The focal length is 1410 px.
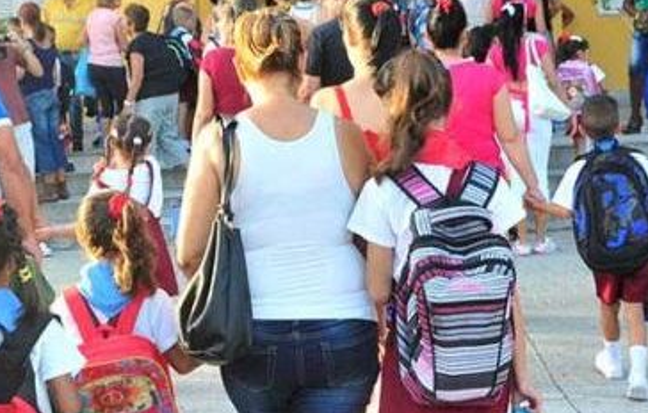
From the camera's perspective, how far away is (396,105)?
161 inches

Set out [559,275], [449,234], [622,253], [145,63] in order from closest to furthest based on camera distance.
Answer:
[449,234], [622,253], [559,275], [145,63]

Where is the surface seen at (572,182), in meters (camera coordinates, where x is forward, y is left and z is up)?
(6.68, -1.15, 0.11)

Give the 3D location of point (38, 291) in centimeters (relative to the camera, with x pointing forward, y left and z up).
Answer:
(405, 83, -25)

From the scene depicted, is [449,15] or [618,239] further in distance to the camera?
[618,239]

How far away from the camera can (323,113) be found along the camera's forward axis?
164 inches

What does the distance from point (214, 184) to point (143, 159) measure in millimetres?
2256

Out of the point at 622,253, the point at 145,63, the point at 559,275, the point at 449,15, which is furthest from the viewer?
the point at 145,63

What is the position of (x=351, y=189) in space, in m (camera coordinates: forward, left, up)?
(4.08, -0.08, 0.05)

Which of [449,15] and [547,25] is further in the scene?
[547,25]

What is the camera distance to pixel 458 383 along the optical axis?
3931 millimetres

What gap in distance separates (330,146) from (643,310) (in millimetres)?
3116

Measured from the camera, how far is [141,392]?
164 inches

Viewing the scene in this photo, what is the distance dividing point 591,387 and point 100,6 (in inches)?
269

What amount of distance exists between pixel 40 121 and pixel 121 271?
783 centimetres

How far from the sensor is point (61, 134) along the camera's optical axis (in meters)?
12.7

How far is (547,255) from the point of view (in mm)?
10400

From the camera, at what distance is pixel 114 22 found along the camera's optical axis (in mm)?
12139

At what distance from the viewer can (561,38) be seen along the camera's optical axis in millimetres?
13158

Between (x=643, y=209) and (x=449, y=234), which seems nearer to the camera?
(x=449, y=234)

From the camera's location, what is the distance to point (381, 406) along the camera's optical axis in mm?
4113

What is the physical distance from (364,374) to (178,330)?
1.80 feet

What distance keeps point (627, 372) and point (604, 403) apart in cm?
50
